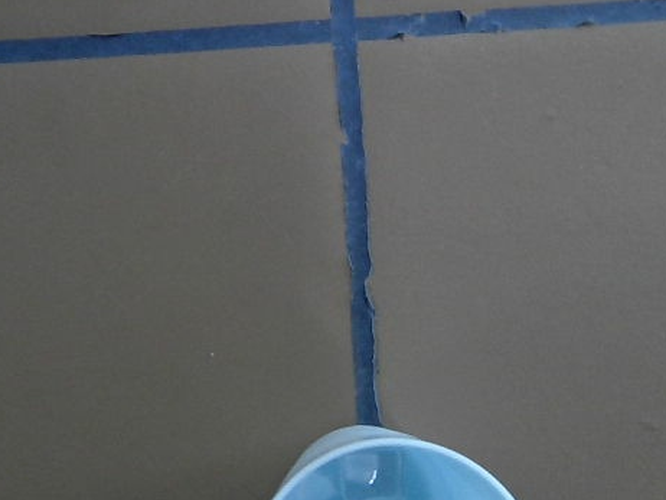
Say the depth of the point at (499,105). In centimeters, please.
27 cm from the camera.
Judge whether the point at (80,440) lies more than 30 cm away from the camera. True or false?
False.
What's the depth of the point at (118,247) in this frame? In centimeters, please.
Roughly 26 cm.
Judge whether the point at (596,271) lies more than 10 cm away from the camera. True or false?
True.
